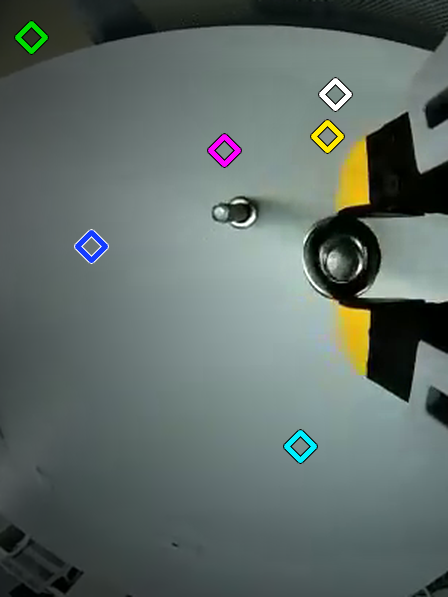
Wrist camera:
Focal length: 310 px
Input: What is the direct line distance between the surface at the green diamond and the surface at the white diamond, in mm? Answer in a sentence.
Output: The segment joining the surface at the green diamond and the surface at the white diamond has a length of 1739 mm.
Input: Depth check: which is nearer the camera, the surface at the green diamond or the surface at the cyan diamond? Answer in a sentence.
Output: Measured from the camera, the closer of the surface at the green diamond and the surface at the cyan diamond is the surface at the cyan diamond.
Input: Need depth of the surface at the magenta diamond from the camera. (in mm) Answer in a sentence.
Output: The camera sees the surface at the magenta diamond at a depth of 191 mm.
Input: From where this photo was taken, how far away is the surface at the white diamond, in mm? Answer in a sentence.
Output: The surface at the white diamond is at a depth of 162 mm.
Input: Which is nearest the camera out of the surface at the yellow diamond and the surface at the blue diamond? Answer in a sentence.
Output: Of the two, the surface at the yellow diamond and the surface at the blue diamond, the one nearest the camera is the surface at the yellow diamond.
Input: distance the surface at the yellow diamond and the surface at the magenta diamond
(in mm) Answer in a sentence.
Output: The Euclidean distance from the surface at the yellow diamond to the surface at the magenta diamond measures 71 mm.
